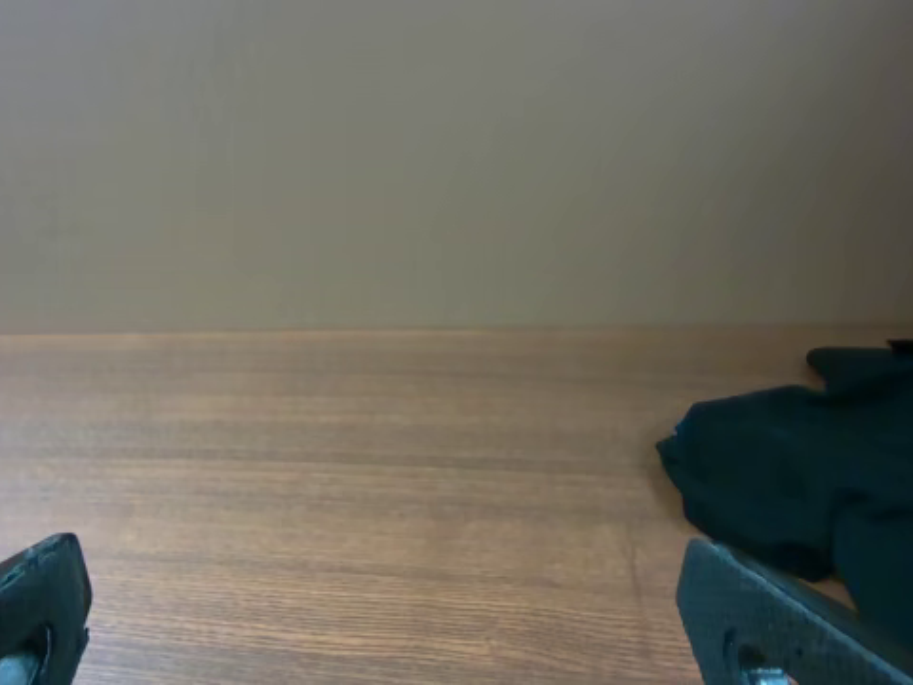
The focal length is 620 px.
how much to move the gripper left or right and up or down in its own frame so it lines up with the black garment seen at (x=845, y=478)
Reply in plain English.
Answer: Move 254 millimetres right and 145 millimetres down.
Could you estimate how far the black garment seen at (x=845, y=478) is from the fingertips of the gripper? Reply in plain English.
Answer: Approximately 362 millimetres.
